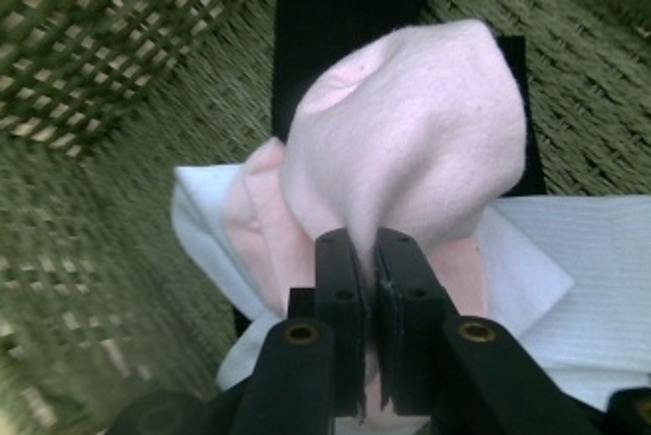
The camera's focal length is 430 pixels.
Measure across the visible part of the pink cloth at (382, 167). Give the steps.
True span ≈ 10.1 cm
Edge pixels: (243, 167), (522, 167)
Span in pixels = 522 − 243 = 279 px
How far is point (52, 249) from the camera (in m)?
0.167
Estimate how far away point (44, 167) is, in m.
0.203
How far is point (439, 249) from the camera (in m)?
0.145
